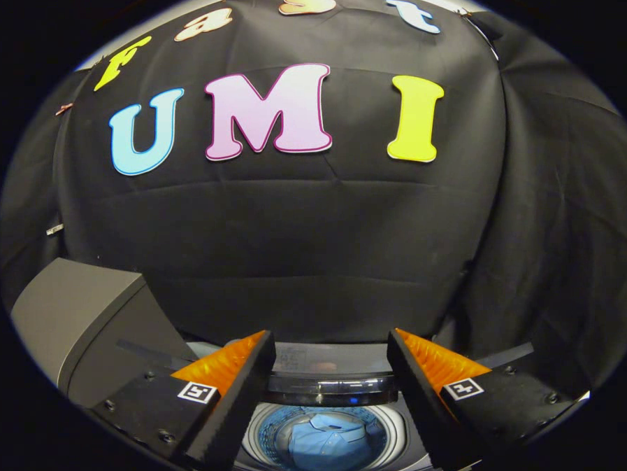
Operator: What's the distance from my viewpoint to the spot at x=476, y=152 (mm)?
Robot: 537 mm
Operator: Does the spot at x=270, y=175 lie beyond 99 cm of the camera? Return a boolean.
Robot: false
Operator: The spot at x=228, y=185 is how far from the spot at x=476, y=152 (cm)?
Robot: 75.6 cm
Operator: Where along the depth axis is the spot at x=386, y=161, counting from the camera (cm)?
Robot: 57.0 cm
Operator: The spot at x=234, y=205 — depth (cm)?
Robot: 63.0 cm
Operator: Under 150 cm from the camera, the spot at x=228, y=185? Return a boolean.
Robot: true
